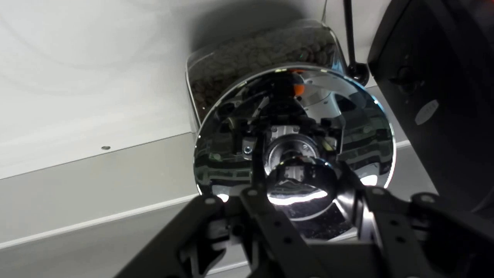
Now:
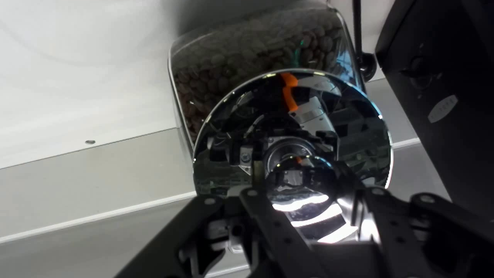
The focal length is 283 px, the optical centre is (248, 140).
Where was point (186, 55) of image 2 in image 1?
[202, 69]
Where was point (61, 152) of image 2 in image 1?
[79, 158]
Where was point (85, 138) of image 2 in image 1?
[101, 144]
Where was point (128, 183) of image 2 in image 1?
[142, 185]
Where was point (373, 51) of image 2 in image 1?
[365, 61]
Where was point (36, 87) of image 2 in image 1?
[63, 97]
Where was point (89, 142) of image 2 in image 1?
[104, 148]
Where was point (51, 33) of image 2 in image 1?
[81, 50]
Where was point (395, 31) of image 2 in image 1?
[384, 43]
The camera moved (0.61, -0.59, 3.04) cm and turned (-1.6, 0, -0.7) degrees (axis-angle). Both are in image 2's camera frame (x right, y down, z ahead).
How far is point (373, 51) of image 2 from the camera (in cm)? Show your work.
Same point in image 1: (365, 61)
Lens distortion: small
With the camera's turn undone = (365, 61) rotated by (1.6, 0, 0.7) degrees = (367, 54)
Parallax in x = 367 - 373 = -6 px, too small to triangulate
Depth ≈ 34.1 cm
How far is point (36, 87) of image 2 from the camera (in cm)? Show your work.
Same point in image 1: (63, 97)
Lens distortion: small
With the camera's turn undone = (63, 97) rotated by (1.6, 0, 0.7) degrees = (63, 87)
Parallax in x = 63 - 36 = 27 px
Pixels from centre = 63 - 248 = -185 px
Depth = (focal length × move right - pixels from centre × move ahead) / parallax = (283 × 0.61 - (-185) × 3.04) / 27 = (172.63 - (-562.4)) / 27 = 735.03 / 27 = 27.2 cm
